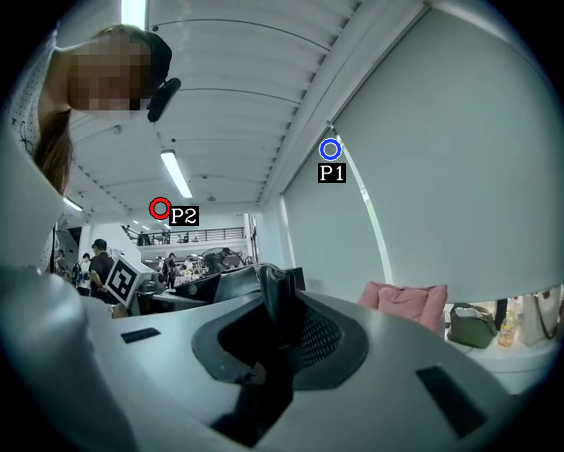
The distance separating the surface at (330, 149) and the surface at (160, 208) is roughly 13 feet.
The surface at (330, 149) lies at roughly 5 feet from the camera.
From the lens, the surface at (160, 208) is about 9 feet away.
